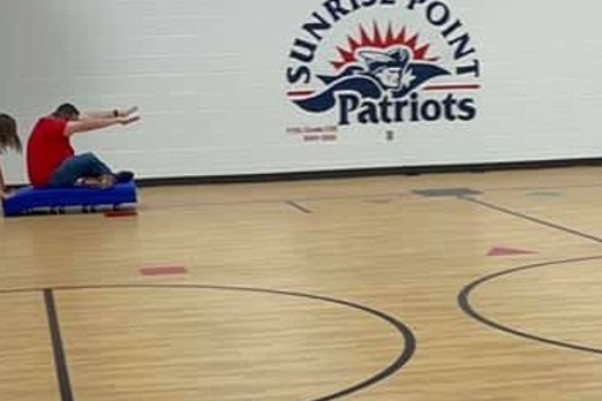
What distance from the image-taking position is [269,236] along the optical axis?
30.2 ft

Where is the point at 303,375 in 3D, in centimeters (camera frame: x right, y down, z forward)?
(1, 71, 499)

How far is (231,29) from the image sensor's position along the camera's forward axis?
13.2 m

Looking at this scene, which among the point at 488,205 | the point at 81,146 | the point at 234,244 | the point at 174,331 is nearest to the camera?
the point at 174,331

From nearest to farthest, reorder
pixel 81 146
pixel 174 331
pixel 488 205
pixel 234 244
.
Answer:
pixel 174 331 < pixel 234 244 < pixel 488 205 < pixel 81 146

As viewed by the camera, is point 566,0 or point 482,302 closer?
point 482,302

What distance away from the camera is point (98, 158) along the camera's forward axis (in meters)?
12.4

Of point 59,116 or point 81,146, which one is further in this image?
point 81,146

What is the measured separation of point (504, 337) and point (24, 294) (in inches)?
114

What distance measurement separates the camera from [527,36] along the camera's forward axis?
548 inches

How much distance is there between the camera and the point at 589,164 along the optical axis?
14.2m

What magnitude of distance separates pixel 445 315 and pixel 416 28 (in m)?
7.94

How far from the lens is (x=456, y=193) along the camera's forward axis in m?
12.0

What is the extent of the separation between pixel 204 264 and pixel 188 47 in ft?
18.5

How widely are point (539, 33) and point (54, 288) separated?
8.30 m

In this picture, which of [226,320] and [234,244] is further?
[234,244]

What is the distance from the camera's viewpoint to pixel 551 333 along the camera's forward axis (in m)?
5.67

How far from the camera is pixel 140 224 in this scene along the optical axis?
33.2 ft

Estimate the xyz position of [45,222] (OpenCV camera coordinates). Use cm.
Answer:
(-218, 19, 1030)

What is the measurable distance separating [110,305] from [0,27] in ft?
22.5

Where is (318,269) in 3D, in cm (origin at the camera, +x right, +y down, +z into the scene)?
(11, 43, 769)

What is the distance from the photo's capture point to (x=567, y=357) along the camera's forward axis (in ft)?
17.0

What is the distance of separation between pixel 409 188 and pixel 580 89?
2889mm
